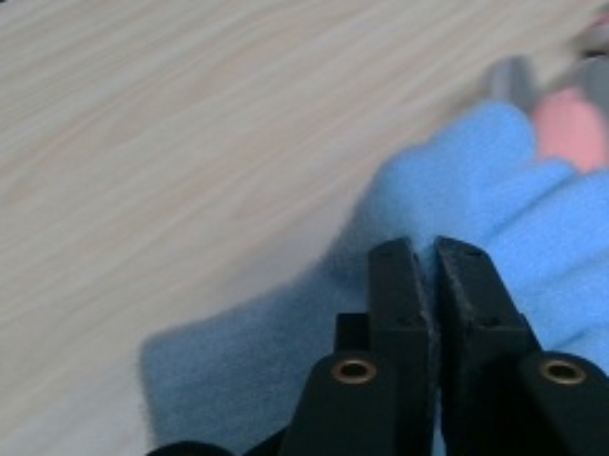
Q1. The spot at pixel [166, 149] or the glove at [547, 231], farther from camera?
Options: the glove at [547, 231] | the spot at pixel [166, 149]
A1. the spot at pixel [166, 149]

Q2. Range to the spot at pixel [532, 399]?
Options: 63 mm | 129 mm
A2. 63 mm

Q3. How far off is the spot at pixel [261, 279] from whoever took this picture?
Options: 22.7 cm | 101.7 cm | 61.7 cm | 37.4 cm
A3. 22.7 cm

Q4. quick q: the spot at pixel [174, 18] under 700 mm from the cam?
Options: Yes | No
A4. Yes

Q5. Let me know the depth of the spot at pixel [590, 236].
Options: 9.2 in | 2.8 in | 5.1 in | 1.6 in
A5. 5.1 in

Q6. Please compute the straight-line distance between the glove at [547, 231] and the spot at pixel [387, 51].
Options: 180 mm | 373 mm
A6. 180 mm

